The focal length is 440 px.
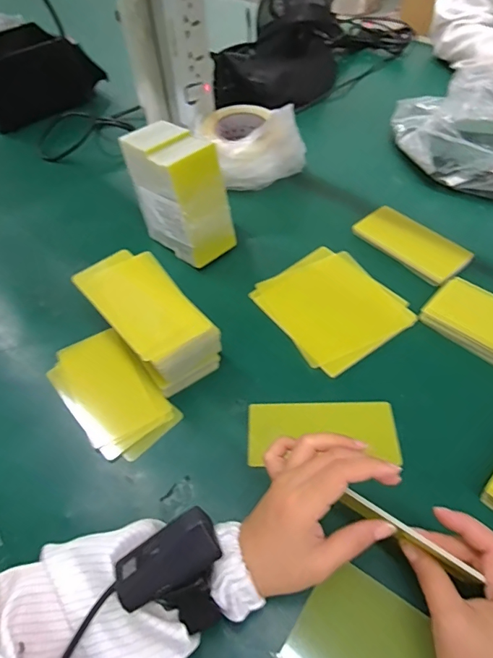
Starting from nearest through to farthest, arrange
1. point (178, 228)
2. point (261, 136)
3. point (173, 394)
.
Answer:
point (173, 394), point (178, 228), point (261, 136)

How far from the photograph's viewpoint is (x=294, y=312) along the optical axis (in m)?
0.531

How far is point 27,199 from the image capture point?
71.3 centimetres

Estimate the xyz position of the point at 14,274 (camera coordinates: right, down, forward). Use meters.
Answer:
(-0.317, -0.074, 0.604)

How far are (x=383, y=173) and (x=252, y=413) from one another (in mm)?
466

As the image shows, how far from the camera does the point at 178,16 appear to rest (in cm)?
62.0

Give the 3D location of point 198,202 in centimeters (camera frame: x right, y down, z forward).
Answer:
(-5.9, -15.4, 54.0)

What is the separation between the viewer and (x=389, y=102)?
80.6cm

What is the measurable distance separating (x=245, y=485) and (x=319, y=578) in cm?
12.6

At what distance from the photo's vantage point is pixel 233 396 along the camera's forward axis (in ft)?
1.530

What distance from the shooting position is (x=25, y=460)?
0.434m

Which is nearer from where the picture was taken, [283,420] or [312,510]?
[312,510]

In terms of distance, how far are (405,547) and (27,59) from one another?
0.974 m

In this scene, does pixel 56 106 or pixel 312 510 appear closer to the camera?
pixel 312 510

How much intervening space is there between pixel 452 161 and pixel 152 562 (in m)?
0.645

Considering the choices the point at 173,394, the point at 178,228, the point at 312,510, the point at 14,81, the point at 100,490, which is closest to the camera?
the point at 312,510

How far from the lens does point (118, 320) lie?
17.50 inches

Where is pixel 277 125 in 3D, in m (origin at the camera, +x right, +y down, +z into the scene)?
(0.045, -0.301, 0.656)

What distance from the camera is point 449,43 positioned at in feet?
2.863

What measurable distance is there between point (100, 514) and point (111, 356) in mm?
169

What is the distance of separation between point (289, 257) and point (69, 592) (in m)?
0.438

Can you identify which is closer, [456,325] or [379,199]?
[456,325]

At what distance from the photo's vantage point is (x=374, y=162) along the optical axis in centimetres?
71.9
